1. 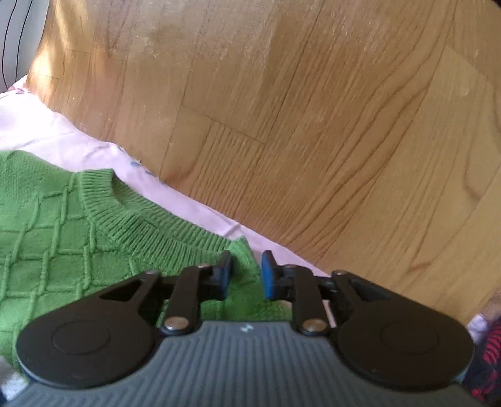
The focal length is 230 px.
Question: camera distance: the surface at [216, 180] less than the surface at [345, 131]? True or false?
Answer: False

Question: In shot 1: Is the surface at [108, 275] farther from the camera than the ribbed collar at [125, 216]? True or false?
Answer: False

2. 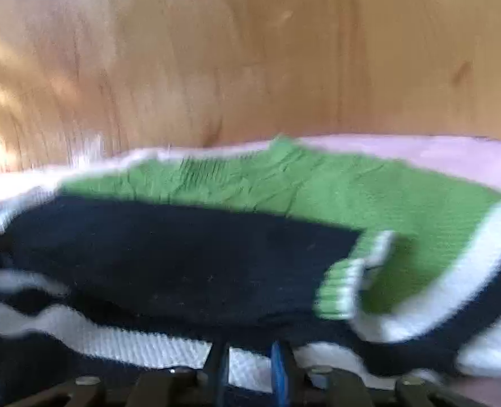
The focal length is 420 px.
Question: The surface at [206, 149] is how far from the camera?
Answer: It's about 0.417 meters away.

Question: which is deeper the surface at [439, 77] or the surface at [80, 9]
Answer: The farther one is the surface at [80, 9].

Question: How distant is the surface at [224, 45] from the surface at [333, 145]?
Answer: roughly 0.128 meters

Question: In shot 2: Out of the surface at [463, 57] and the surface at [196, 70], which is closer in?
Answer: The surface at [463, 57] is nearer the lens.

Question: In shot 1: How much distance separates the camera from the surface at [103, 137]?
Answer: Close to 0.240 meters.

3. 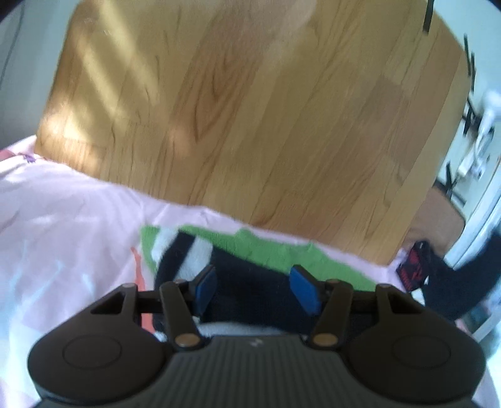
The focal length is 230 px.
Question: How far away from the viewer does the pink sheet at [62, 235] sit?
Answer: Approximately 0.187 meters.

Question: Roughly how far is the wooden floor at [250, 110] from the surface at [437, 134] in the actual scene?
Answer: Just about 0.385 meters.

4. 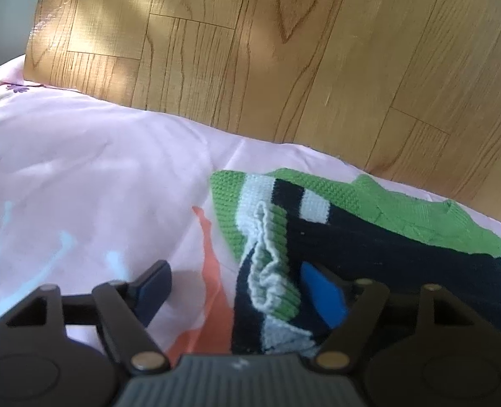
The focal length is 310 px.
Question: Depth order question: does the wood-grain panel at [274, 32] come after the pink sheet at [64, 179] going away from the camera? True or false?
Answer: True

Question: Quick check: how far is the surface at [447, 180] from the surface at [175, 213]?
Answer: Roughly 0.326 meters.

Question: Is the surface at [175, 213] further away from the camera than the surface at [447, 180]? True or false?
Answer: False

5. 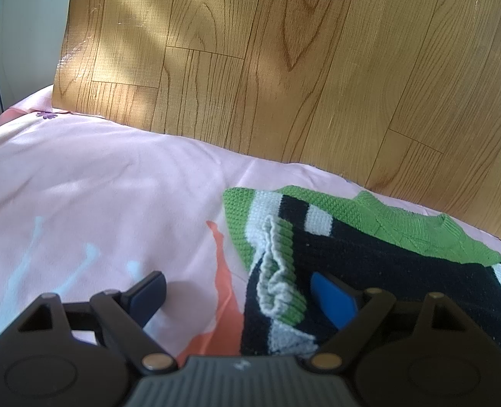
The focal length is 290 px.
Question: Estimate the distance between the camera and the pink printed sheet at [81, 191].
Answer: Looks like 0.196 meters.

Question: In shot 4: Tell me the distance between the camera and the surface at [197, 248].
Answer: Somewhere near 0.183 meters.

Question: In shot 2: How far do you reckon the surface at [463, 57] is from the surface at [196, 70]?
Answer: 0.228 meters or so.

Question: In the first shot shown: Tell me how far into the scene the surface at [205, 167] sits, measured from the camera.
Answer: Approximately 0.191 meters.

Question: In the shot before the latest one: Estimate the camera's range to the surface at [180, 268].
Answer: I'd estimate 0.169 meters.

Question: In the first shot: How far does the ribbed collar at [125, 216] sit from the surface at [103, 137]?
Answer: About 0.169 meters apart.

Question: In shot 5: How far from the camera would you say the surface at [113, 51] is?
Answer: It's 0.270 meters away.

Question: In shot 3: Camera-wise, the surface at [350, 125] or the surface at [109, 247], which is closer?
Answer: The surface at [109, 247] is nearer.

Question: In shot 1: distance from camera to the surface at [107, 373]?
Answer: 0.034 meters.

